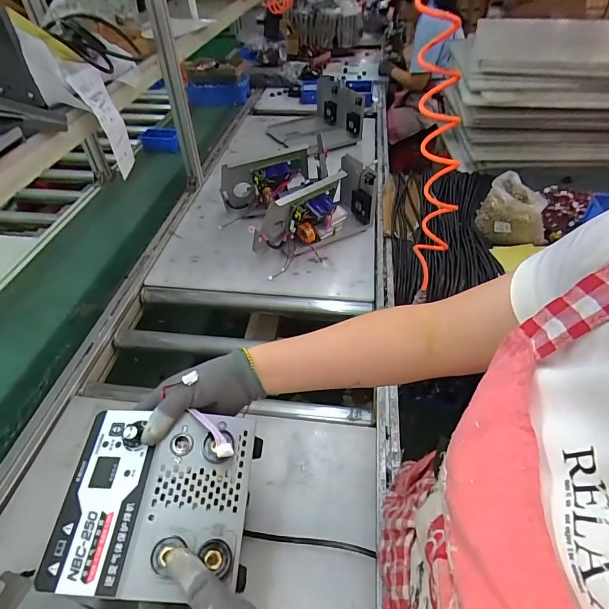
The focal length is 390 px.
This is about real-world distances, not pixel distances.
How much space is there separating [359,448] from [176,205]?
0.915 metres

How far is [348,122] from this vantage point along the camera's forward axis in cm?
157.4

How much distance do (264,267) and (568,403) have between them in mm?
870

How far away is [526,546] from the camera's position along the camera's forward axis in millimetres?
197

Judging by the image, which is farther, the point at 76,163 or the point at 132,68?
the point at 76,163

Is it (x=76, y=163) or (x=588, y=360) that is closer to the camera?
(x=588, y=360)

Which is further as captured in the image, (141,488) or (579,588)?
(141,488)

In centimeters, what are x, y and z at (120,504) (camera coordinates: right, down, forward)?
(-16.7, 18.1, 35.6)

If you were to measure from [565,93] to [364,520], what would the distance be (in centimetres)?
138.3

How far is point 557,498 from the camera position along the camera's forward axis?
0.651 feet

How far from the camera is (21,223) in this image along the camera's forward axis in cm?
122.8

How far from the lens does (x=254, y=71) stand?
6.344 feet

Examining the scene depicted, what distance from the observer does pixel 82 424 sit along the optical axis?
2.369 feet

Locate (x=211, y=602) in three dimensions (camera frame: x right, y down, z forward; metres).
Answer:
(-0.068, 0.218, 0.288)

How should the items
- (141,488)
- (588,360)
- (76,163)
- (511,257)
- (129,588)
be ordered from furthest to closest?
(76,163), (511,257), (141,488), (129,588), (588,360)

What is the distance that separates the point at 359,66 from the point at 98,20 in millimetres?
2031

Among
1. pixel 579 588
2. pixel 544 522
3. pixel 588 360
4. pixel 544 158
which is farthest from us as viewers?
pixel 544 158

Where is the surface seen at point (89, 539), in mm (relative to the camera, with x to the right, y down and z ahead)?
(-186, 204, 341)

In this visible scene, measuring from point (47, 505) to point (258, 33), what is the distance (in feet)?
8.200

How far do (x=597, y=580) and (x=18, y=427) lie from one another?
0.848 meters

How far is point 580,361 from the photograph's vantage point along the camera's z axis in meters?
0.220

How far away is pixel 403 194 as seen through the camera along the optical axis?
1265 millimetres

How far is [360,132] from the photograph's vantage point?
161.9 centimetres
